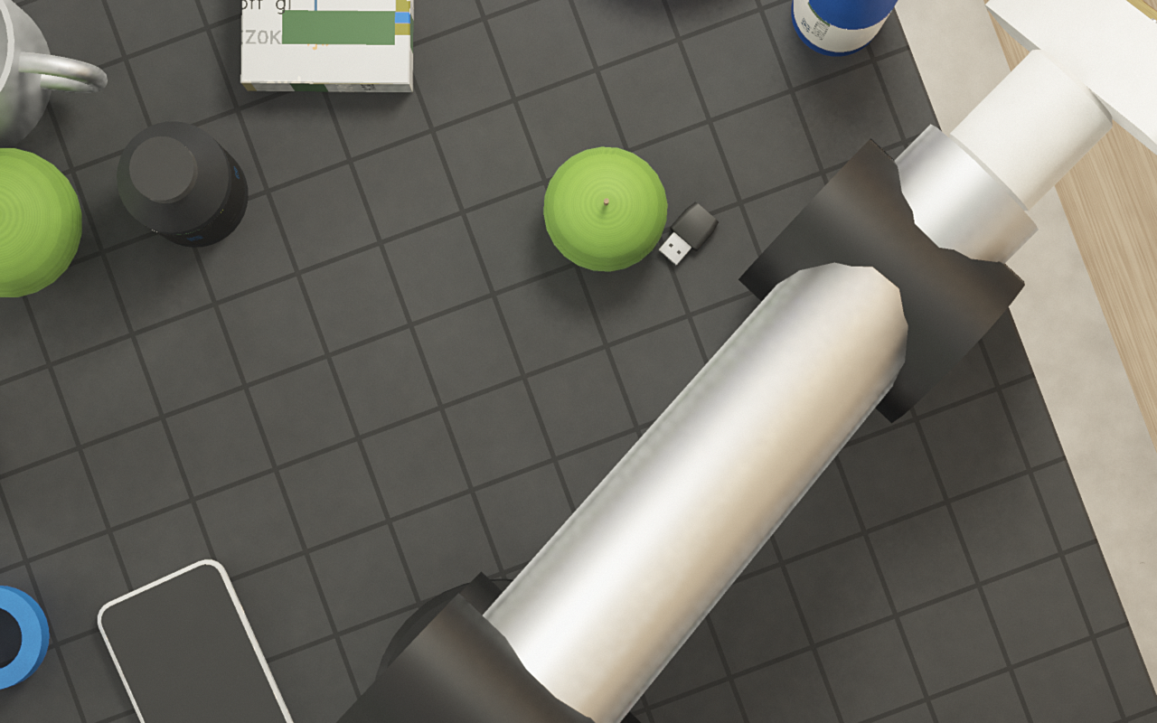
The distance from the camera to pixel [810, 305] is 1.20 m.
Straight-line distance, the plug seen at [689, 232] to the mug seen at [33, 74]: 0.33 m.
The segment joining pixel [522, 545] and the bottle seen at [182, 184] has a length of 0.26 m.
